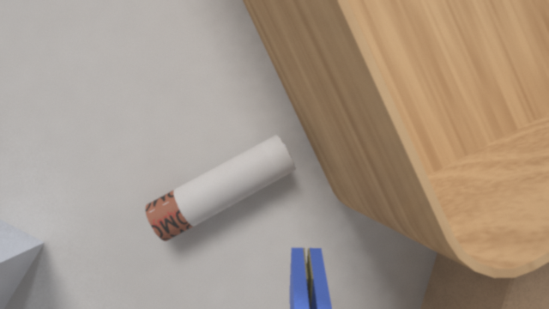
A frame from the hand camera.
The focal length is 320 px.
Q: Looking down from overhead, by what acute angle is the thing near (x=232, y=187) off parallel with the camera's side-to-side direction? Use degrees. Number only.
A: 28
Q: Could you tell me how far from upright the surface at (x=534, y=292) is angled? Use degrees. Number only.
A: 90
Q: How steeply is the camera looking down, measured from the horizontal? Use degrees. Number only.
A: 84
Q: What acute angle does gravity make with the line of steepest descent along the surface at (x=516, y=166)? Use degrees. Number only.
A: 0
